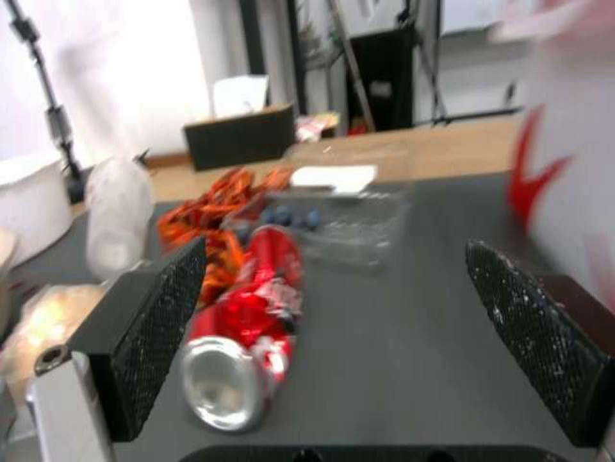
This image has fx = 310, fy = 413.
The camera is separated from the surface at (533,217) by 29 centimetres.
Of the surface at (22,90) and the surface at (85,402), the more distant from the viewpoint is the surface at (22,90).
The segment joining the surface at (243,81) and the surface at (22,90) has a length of 63 centimetres.
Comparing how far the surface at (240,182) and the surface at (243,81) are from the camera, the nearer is the surface at (240,182).
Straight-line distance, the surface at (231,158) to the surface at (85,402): 64 centimetres.
